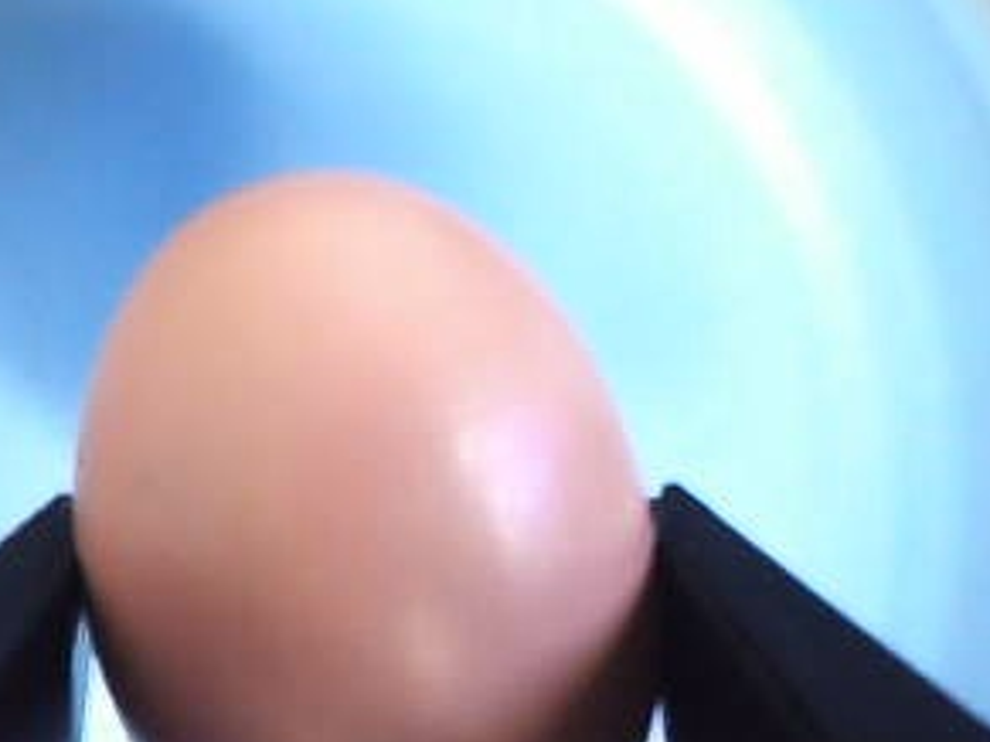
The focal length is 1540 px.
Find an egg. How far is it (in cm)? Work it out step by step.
Pixel: (369, 525)
Edges: (83, 561), (648, 561)
Size in the image = 648 − 83 = 565 px
Physical size ≈ 4.2 cm
Distance = focal length × physical size ÷ size in the image = 1540 × 4.2 ÷ 565 = 11.4 cm
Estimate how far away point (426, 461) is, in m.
0.109
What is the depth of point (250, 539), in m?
0.109
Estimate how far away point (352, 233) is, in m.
0.121
